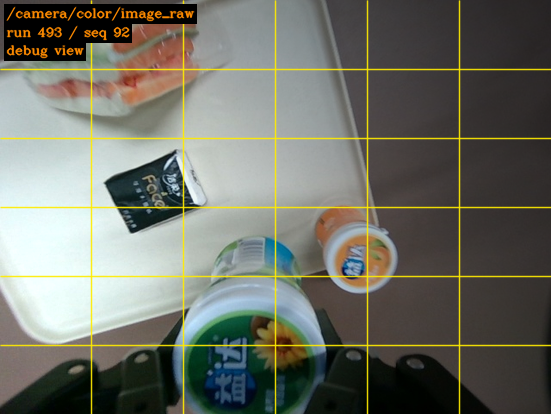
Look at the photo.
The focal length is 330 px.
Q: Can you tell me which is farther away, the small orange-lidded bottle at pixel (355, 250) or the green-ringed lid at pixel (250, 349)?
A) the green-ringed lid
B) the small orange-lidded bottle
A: B) the small orange-lidded bottle
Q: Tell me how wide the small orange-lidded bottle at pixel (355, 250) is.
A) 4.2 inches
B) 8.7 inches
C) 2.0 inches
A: C) 2.0 inches
